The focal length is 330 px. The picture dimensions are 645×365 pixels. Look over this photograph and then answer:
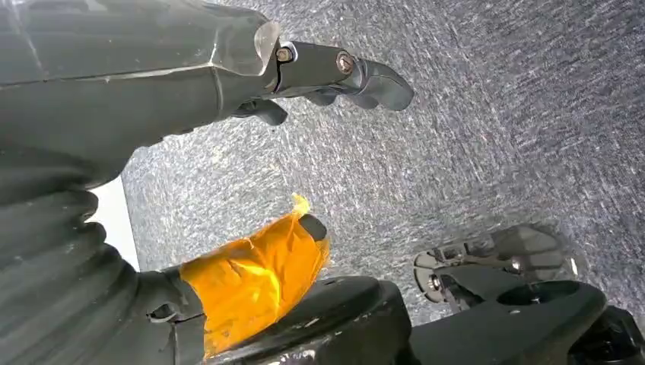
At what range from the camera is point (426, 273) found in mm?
478

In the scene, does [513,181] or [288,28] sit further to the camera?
[288,28]

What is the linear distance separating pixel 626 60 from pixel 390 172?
0.308m

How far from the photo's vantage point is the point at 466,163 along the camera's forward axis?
17.80 inches

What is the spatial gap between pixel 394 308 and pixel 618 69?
0.444 meters

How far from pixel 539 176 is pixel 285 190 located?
419mm

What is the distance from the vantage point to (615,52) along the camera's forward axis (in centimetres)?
36.8

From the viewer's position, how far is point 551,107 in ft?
1.309

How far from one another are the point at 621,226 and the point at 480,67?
10.03 inches

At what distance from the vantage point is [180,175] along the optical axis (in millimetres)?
832

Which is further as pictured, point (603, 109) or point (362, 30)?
point (362, 30)

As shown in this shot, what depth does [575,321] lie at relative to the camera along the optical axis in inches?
4.86

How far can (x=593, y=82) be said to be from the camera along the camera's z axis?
0.377m

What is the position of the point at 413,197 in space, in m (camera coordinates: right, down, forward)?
(0.129, 0.020, 0.496)

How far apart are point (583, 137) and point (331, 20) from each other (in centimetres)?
43.0

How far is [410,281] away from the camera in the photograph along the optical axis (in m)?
0.500

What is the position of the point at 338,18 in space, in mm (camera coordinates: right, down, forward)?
(18, -293, 573)

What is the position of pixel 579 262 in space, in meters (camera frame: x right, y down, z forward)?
(0.299, 0.093, 0.383)

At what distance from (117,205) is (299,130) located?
734mm

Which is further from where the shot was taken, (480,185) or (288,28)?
(288,28)

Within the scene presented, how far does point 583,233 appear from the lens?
1.250 ft
